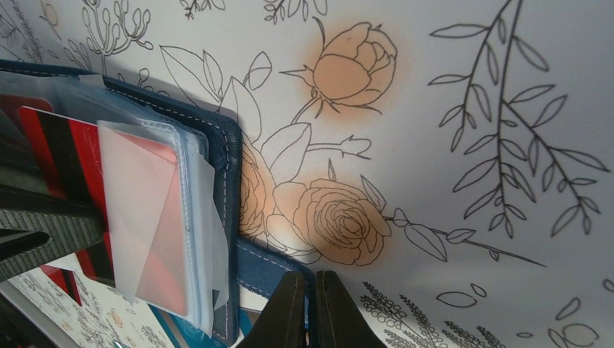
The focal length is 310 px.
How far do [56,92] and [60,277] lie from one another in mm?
195

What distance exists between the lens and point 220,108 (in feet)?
0.29

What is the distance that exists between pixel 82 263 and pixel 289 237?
11.0 centimetres

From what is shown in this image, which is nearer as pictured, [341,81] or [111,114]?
[341,81]

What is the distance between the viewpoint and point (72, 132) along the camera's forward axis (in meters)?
0.10

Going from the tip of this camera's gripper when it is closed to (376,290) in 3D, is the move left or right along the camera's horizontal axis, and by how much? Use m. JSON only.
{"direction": "right", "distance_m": 0.017}

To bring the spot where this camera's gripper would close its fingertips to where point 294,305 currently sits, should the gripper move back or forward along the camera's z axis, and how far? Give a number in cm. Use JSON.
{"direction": "back", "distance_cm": 2.5}

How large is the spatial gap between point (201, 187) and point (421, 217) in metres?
0.06

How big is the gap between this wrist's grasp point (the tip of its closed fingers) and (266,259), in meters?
0.02

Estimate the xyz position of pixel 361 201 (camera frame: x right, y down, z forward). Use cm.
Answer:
(1.3, 0.6, 7.8)

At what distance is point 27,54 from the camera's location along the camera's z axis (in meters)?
0.13

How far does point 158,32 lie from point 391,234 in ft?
0.28

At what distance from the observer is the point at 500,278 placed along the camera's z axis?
68 millimetres

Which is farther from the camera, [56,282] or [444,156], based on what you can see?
[56,282]

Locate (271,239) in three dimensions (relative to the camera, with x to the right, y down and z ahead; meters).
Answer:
(-0.012, 0.020, 0.100)

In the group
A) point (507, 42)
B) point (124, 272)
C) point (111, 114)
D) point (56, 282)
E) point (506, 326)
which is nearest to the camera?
point (507, 42)

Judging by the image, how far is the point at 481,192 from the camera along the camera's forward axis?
0.207 feet

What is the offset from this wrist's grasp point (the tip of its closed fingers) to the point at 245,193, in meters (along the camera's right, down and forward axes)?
(-0.022, -0.029, 0.002)

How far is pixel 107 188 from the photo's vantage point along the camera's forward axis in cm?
10.8

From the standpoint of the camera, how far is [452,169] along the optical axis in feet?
0.21

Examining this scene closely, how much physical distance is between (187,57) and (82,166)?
0.06m

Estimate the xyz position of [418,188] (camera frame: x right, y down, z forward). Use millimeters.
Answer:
(25, 3, 69)

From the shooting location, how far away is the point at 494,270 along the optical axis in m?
0.07

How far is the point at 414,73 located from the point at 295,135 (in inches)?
1.27

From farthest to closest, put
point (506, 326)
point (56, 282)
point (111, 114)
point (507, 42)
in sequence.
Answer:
point (56, 282)
point (111, 114)
point (506, 326)
point (507, 42)

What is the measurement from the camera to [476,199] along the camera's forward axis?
0.210 feet

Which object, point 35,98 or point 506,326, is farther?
point 35,98
